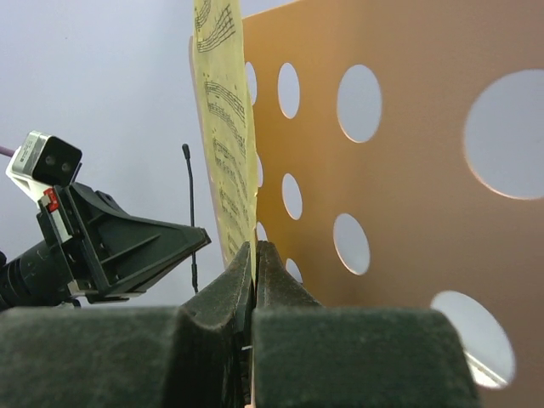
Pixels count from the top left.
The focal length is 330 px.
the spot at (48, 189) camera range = 27.0 cm
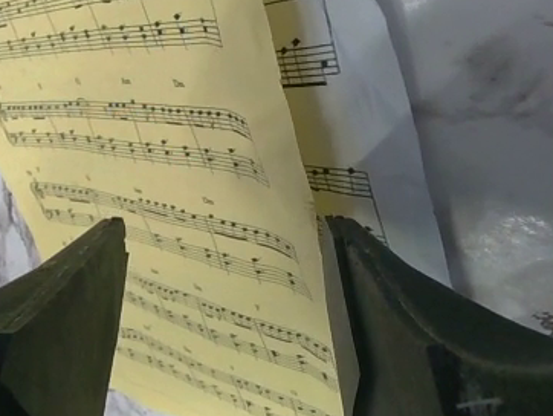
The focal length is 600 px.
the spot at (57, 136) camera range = 24.2 cm
